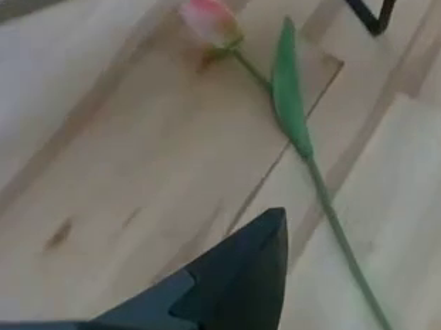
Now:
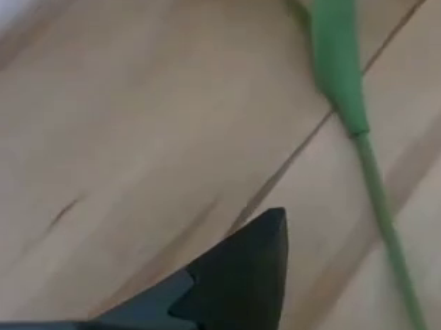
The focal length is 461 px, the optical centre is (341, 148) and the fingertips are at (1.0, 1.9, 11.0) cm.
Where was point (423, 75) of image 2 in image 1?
[342, 117]
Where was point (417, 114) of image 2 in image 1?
[340, 140]
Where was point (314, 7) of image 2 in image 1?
[273, 81]
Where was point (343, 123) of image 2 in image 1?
[297, 150]
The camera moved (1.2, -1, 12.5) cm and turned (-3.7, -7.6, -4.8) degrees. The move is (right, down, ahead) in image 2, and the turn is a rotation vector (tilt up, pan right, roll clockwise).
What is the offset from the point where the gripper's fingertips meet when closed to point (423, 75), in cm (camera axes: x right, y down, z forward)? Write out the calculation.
Same point in image 1: (342, 117)
Lens distortion: small
With the camera's turn undone = (342, 117) rotated by (3.7, 7.6, 4.8) degrees = (408, 89)
Disparity in x = 408 - 423 = -15 px
Pixels from centre = 408 - 341 = 67 px
Depth = (focal length * move right - pixels from centre * move ahead) / disparity = (461 * 1.2 - 67 * 12.5) / (-15) = (553.2 - 837.5) / (-15) = -284.3 / (-15) = 19.0 cm
Right of the camera = (x - centre x) * depth / focal length = (423 - 341) * 19.0 / 461 = 3.4 cm
Down from the camera = (y - centre y) * depth / focal length = (75 - 148) * 19.0 / 461 = -3.0 cm
From the fingertips = (right, down, depth) - fingertips = (3.4, -3.0, 19.0) - (1.0, 1.9, 11.0) = (2.4, -4.9, 8.0) cm
Would the fingertips close on that exact spot? no
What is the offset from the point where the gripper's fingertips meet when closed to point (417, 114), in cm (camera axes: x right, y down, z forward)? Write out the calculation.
Same point in image 1: (340, 140)
Lens distortion: small, but the point shifts too little to triangulate reliably
Depth by eye ~ 18.7 cm
Right of the camera = (x - centre x) * depth / focal length = (417 - 341) * 18.7 / 461 = 3.1 cm
Down from the camera = (y - centre y) * depth / focal length = (114 - 148) * 18.7 / 461 = -1.4 cm
From the fingertips = (right, down, depth) - fingertips = (3.1, -1.4, 18.7) - (1.0, 1.9, 11.0) = (2.1, -3.3, 7.7) cm
Would the fingertips close on that exact spot? no
